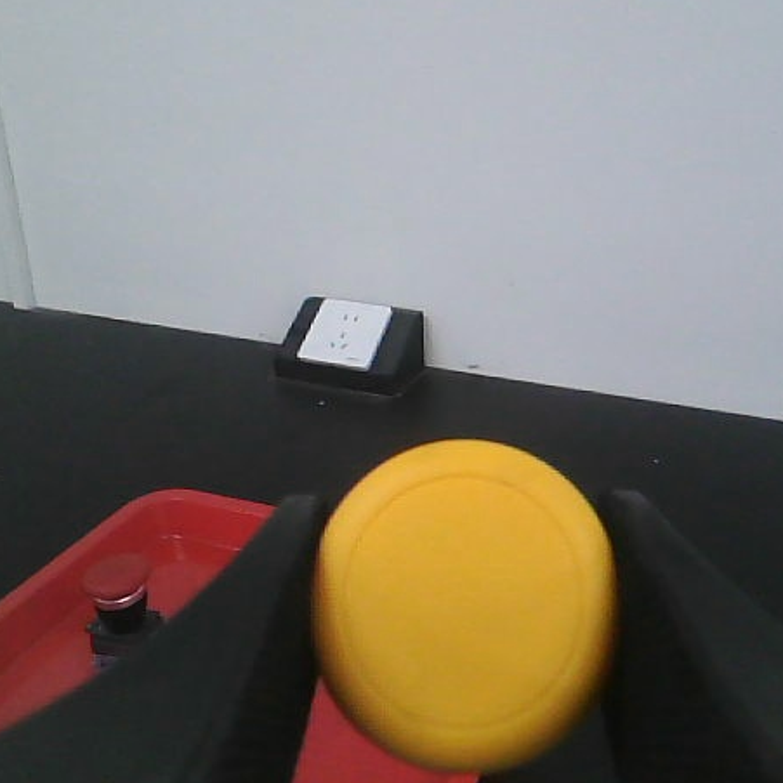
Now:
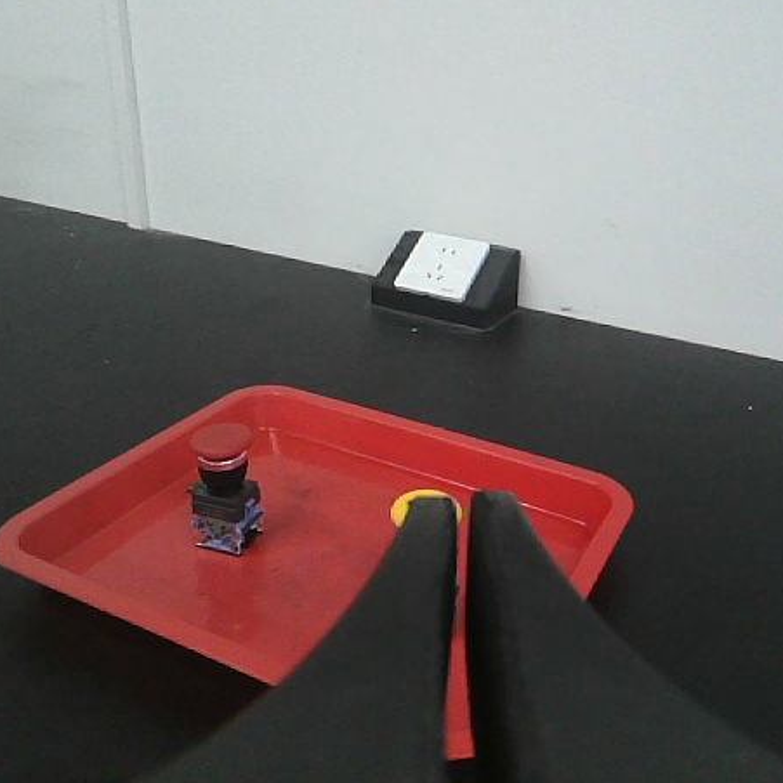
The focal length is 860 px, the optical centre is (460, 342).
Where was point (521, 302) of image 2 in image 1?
[429, 363]
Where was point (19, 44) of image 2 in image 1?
out of view
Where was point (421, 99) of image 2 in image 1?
[310, 167]
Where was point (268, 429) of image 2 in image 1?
[171, 537]
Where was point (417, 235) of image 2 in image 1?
[318, 302]
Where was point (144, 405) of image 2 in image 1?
[37, 520]
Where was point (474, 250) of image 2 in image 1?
[377, 316]
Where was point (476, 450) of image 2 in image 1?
hidden
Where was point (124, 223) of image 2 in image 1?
[8, 303]
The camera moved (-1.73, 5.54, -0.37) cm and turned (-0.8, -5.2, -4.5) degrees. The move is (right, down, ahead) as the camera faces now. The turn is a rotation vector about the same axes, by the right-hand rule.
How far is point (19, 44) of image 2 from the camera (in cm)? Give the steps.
In image 1: out of view, so can't triangulate
Depth ≈ 120.0 cm
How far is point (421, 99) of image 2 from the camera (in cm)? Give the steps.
In image 1: (310, 167)
Lens distortion: small
With the camera's turn undone = (310, 167) rotated by (0.8, 5.2, 4.5) degrees = (403, 148)
Shift in y = 148 - 99 = 49 px
Pixels from centre = 148 - 342 = -194 px
Depth = (focal length × move down - pixels from centre × move ahead) / shift = (860 × 5.54 - (-194) × (-0.37)) / 49 = (4764.4 - 71.78) / 49 = 4692.62 / 49 = 95.8 cm
